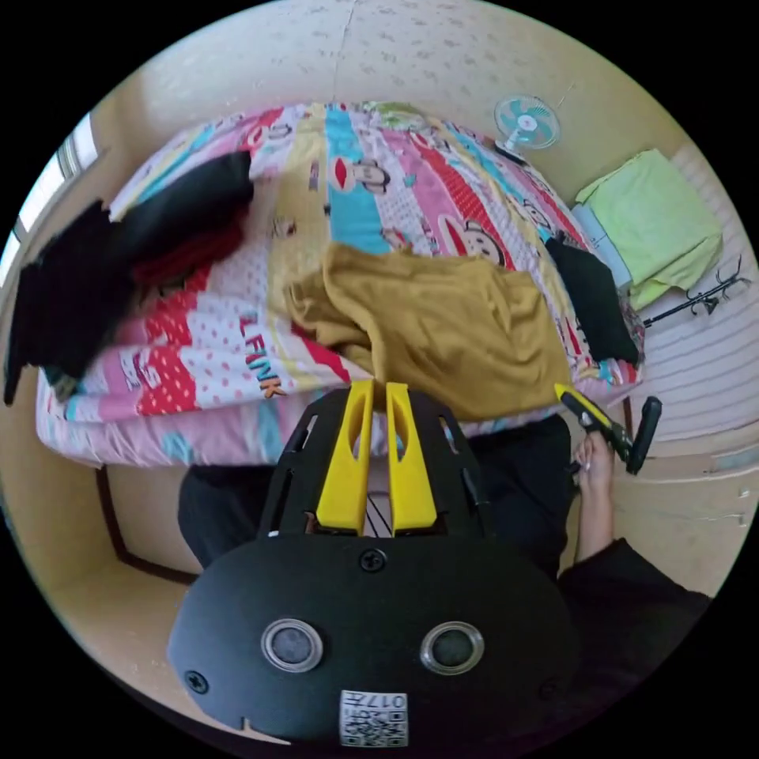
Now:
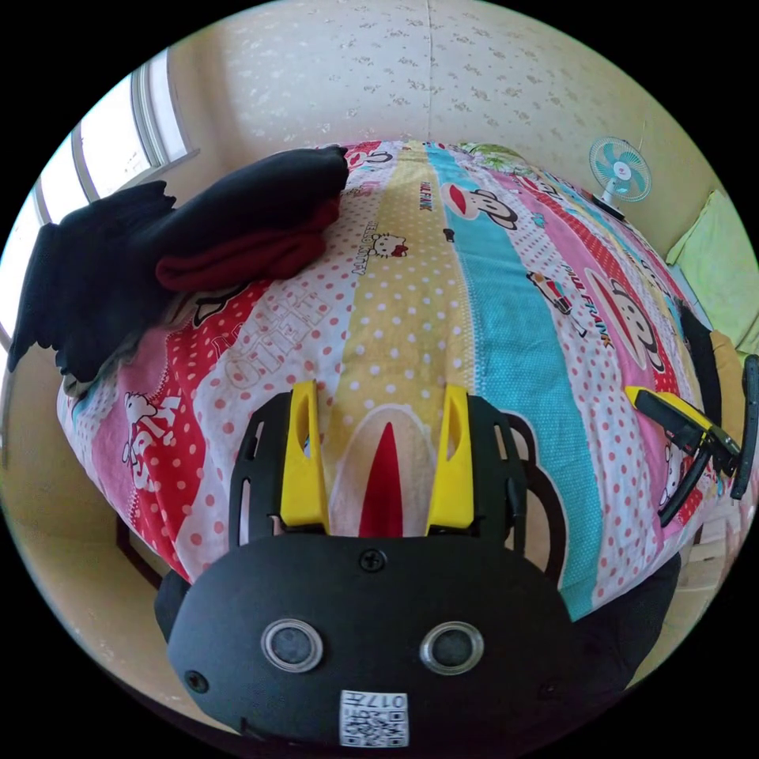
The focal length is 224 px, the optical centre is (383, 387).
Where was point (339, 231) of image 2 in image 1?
[251, 219]
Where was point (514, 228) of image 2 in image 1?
[384, 192]
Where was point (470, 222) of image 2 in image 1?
[346, 195]
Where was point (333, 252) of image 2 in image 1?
[249, 239]
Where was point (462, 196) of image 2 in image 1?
[345, 169]
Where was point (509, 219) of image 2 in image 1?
[382, 184]
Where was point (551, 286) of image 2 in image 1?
[399, 235]
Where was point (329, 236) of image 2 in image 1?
[244, 224]
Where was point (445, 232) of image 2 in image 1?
[324, 208]
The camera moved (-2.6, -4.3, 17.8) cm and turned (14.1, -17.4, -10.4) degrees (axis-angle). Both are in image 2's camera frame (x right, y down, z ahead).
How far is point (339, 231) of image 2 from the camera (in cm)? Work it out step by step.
In image 1: (251, 219)
Lens distortion: too large to triangulate
Depth by eye ~ 26.2 cm
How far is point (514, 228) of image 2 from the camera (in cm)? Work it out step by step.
In image 1: (384, 192)
Lens distortion: too large to triangulate
Depth by eye ~ 30.2 cm
